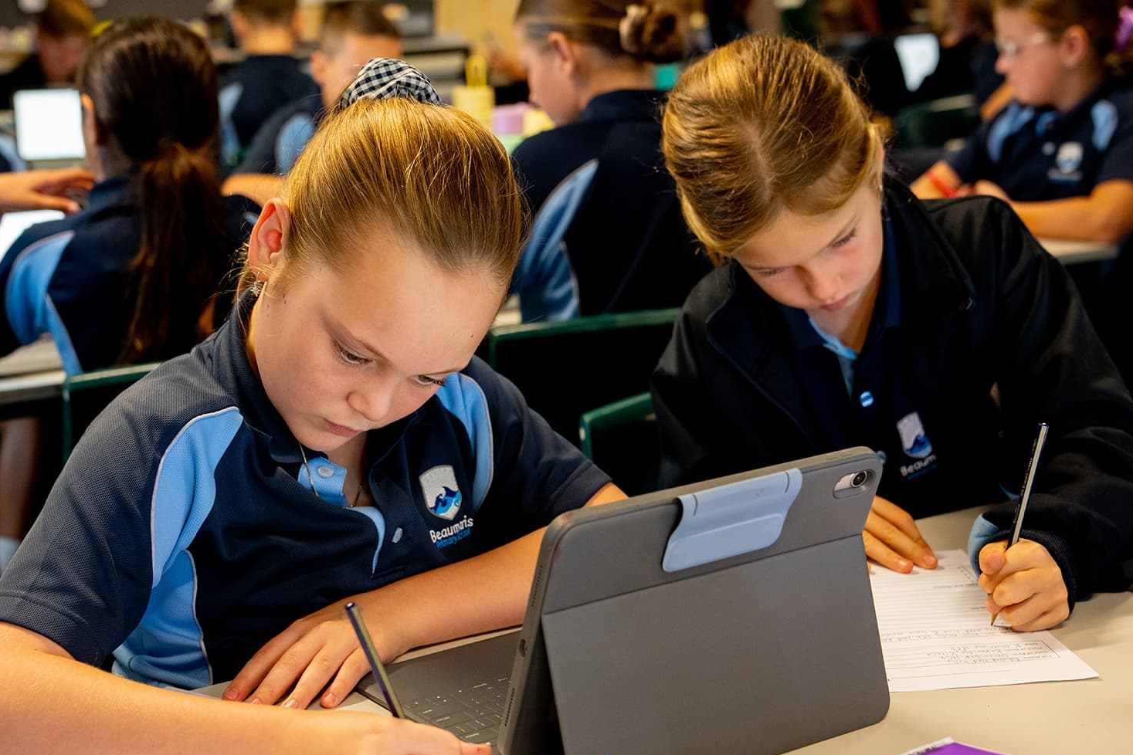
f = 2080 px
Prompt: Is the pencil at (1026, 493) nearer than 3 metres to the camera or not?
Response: Yes.

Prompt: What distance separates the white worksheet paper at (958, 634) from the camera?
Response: 1.48 metres.

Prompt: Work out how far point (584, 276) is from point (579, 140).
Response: 0.17 metres.

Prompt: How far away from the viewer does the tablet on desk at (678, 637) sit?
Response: 1.27 metres.

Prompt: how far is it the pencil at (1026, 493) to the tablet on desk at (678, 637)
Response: 0.33 metres.

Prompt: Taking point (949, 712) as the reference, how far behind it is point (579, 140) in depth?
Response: 1.16 metres.

